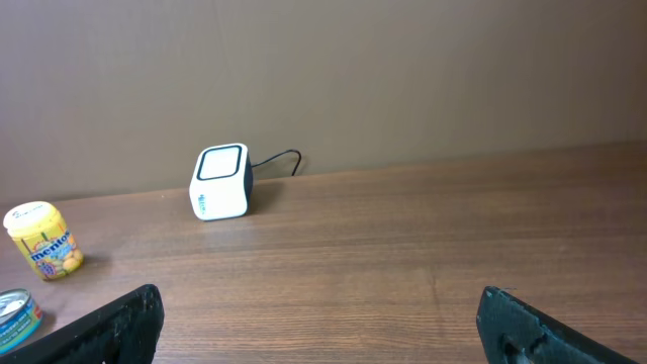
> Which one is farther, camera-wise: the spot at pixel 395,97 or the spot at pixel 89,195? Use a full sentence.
Of the spot at pixel 395,97 and the spot at pixel 89,195, the more distant from the viewpoint is the spot at pixel 89,195.
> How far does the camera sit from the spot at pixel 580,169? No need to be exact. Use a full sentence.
The range from the camera to the spot at pixel 580,169 is 51 cm.
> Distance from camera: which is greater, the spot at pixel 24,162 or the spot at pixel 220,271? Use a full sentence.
Given the spot at pixel 24,162 and the spot at pixel 220,271, the farther one from the lens is the spot at pixel 24,162.
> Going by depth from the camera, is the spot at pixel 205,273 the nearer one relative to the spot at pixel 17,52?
yes
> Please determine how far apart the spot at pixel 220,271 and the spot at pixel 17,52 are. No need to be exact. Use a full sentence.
The actual distance between the spot at pixel 220,271 and the spot at pixel 17,52 is close to 59 cm.
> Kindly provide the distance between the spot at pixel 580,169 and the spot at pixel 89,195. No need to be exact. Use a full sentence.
Taking depth into account, the spot at pixel 580,169 and the spot at pixel 89,195 are 96 cm apart.
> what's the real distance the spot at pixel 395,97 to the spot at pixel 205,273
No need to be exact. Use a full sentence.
The actual distance between the spot at pixel 395,97 and the spot at pixel 205,273 is close to 42 cm.
